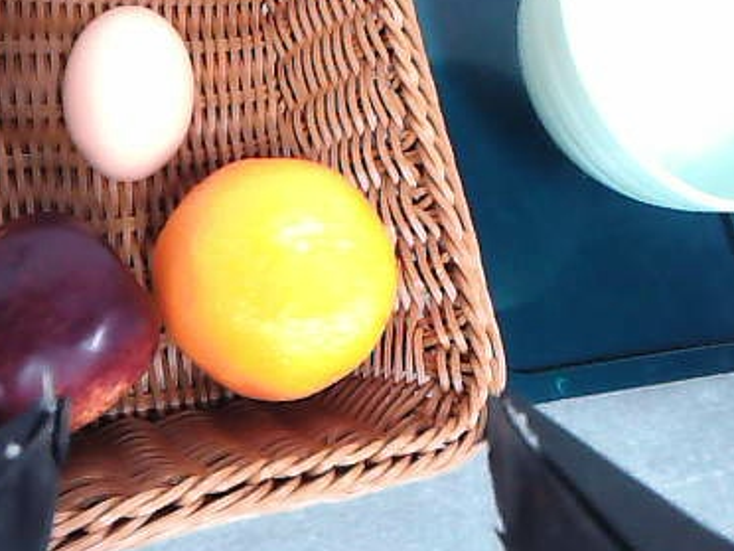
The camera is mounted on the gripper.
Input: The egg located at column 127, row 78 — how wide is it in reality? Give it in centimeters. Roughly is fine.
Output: 4 centimeters
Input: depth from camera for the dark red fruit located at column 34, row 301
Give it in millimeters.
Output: 237 millimeters
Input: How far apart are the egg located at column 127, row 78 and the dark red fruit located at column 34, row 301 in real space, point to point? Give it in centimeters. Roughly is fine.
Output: 9 centimeters
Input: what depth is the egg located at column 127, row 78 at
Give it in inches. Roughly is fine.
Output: 11 inches
